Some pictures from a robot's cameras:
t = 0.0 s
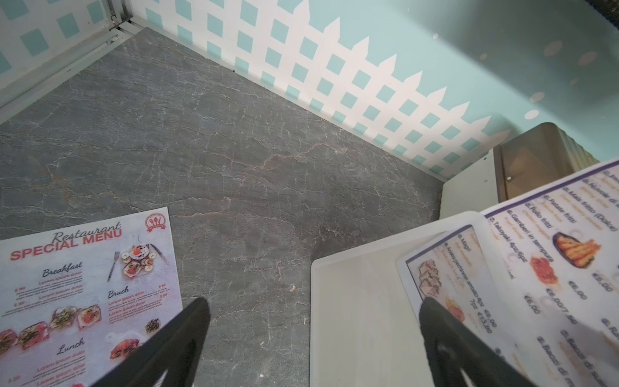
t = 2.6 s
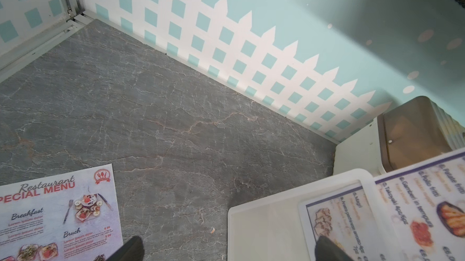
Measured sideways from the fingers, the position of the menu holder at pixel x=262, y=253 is 47 mm right.
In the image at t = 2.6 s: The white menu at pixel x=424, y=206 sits 165 mm from the gripper's fingertips.
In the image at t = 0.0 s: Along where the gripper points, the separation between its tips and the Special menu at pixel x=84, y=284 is 91 mm.
